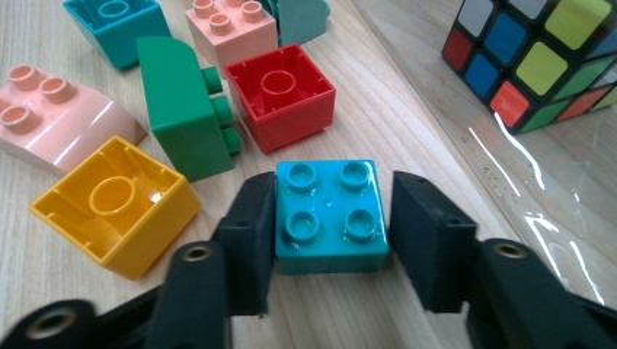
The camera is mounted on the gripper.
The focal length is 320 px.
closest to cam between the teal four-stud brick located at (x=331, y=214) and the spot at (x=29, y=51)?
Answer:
the teal four-stud brick located at (x=331, y=214)
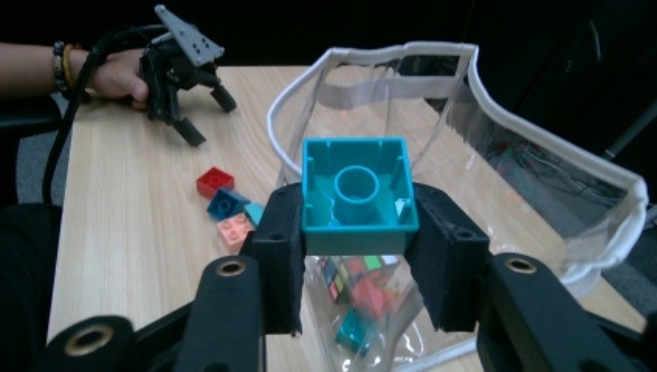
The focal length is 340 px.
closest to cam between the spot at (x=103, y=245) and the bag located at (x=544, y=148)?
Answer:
the bag located at (x=544, y=148)
